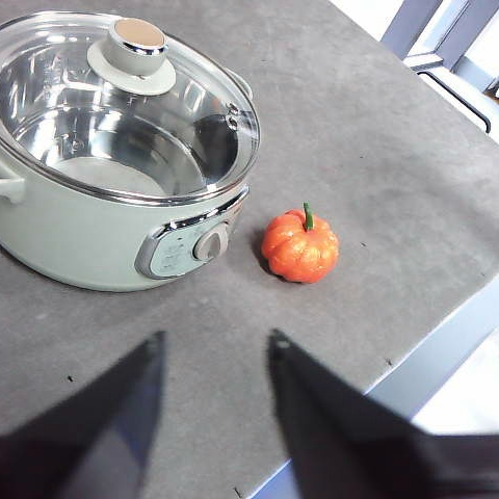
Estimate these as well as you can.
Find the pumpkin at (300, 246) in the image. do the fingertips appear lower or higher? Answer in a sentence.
The fingertips are lower in the image.

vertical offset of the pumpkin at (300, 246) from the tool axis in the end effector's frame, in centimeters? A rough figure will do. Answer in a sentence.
For the arm to point straight at the pumpkin at (300, 246), its up/down shift in the gripper's frame is 9 centimeters down.

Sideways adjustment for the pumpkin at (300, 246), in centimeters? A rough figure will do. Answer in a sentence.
The off-center distance of the pumpkin at (300, 246) from the gripper centerline is 9 centimeters to the right.

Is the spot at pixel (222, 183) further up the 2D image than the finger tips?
Yes.

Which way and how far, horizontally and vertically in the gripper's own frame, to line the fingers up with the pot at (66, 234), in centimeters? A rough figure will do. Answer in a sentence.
The alignment correction needed for the pot at (66, 234) in the gripper frame is 11 centimeters to the left and 4 centimeters down.

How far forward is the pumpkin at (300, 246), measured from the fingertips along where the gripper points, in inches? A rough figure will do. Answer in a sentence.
Along the gripper's pointing direction, the pumpkin at (300, 246) lies ahead of the fingertips by 13 inches.

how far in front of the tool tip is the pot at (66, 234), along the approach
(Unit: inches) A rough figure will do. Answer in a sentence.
The approach-axis offset between the TCP and the pot at (66, 234) is 9 inches.

